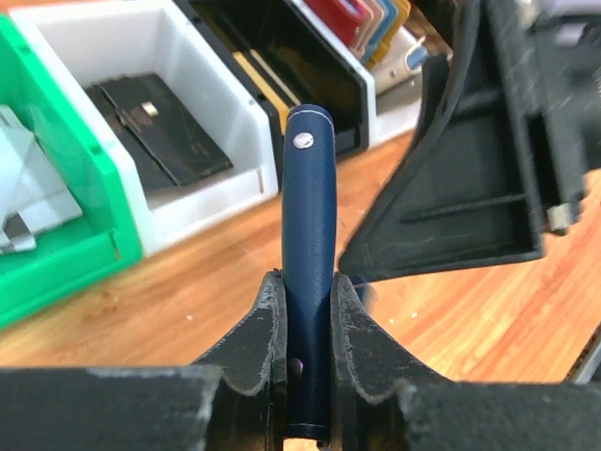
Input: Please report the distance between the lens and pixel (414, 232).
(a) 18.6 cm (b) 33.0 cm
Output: a
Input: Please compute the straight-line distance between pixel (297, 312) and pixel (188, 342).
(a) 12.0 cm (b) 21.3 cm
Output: b
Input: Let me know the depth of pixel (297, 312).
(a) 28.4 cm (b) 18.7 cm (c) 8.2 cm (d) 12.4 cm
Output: d
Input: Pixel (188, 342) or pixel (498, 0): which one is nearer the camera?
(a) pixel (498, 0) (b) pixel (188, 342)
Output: a
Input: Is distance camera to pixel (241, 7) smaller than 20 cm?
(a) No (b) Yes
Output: a
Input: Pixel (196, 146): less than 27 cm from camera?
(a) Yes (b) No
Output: b
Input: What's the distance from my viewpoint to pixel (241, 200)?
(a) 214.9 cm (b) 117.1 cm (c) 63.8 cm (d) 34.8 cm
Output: d
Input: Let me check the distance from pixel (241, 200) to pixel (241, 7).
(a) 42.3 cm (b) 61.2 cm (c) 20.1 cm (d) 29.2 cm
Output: c
